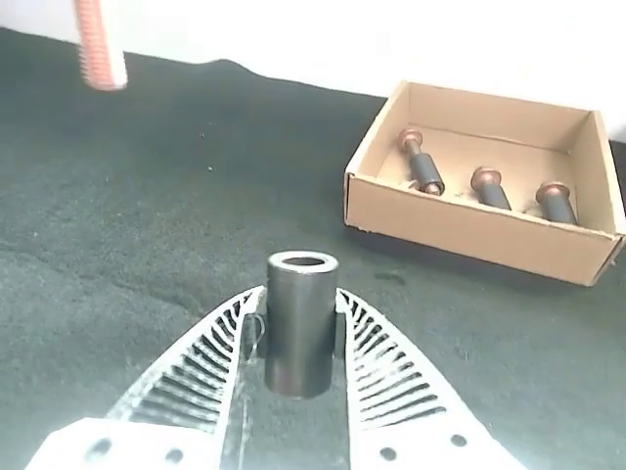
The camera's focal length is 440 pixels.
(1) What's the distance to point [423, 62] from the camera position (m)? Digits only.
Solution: 0.388
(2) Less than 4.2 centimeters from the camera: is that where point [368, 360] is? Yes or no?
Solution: No.
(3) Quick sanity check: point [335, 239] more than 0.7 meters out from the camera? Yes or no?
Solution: No.
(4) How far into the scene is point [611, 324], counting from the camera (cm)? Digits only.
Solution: 23.5
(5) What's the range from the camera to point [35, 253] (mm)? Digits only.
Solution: 279
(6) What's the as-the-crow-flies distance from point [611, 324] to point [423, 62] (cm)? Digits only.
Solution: 25.6
